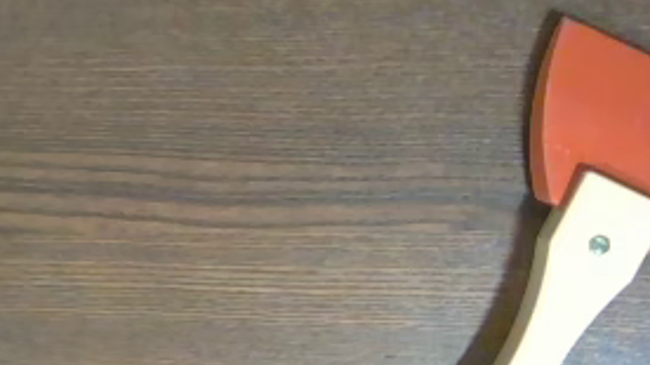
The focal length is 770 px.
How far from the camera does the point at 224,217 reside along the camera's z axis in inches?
12.99

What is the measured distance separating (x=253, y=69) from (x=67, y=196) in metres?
0.099

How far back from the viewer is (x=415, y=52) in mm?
335

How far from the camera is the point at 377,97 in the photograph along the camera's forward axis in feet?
1.095

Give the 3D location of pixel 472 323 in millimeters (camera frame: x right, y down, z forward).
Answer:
(58, 58, 336)

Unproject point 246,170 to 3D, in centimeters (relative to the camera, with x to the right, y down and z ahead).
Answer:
(-3.5, -0.5, 33.0)

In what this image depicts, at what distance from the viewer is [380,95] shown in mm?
334

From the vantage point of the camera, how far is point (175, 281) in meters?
0.329

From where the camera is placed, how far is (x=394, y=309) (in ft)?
1.097

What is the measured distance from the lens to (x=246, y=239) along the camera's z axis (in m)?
0.330

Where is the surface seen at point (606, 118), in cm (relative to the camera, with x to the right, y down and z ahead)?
(10.8, -2.5, 32.8)

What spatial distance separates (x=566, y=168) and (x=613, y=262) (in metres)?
0.040

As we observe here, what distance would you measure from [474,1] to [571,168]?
0.257 feet

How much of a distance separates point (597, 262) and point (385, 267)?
8.0cm

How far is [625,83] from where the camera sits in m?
0.330

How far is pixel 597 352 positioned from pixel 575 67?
116 millimetres

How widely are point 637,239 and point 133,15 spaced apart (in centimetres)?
22.2

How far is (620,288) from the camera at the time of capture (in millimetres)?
324
